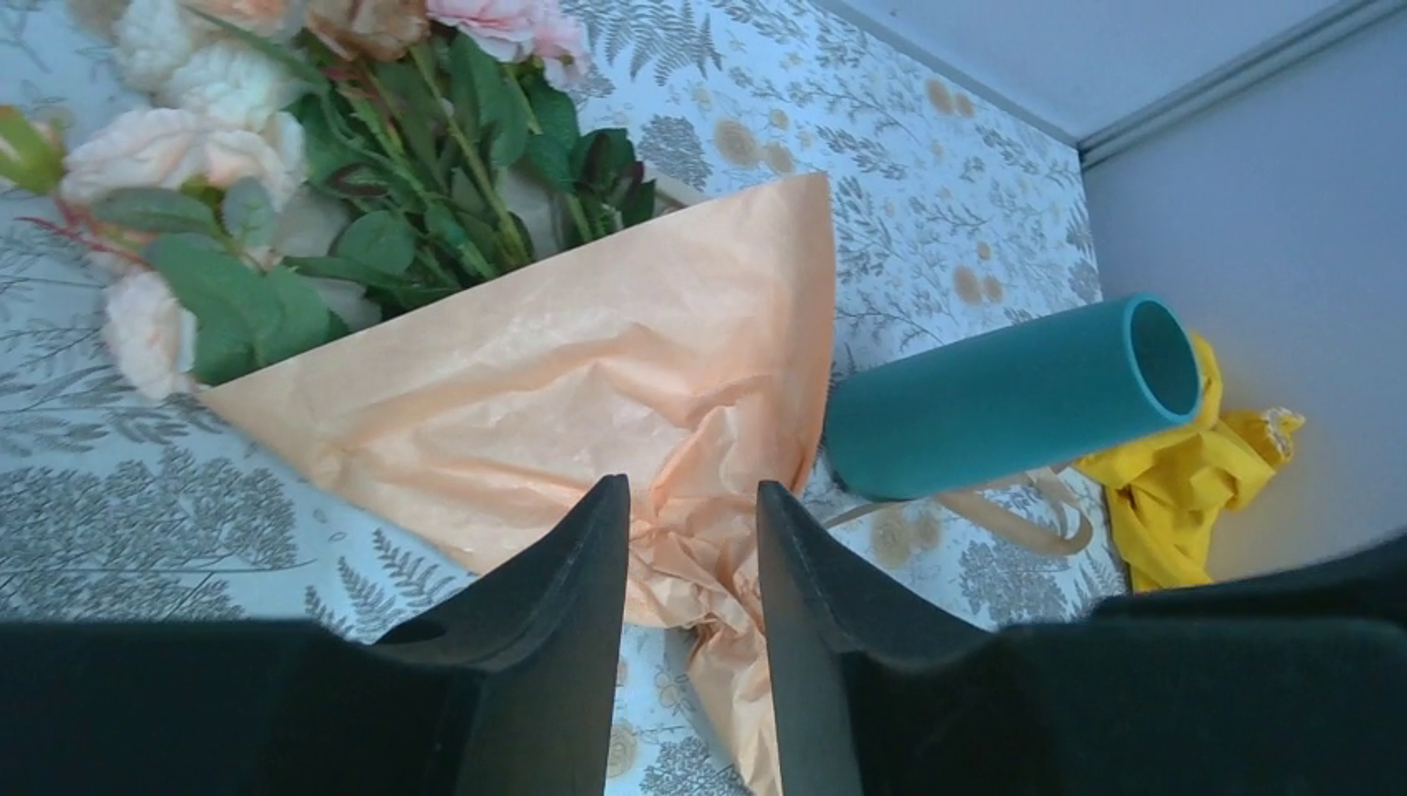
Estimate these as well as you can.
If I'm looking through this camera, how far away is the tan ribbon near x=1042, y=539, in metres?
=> 0.628 m
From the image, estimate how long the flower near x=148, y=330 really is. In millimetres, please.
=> 47 mm
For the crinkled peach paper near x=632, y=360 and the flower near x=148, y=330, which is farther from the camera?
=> the crinkled peach paper
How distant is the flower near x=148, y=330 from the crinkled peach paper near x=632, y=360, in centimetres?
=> 19.7 cm
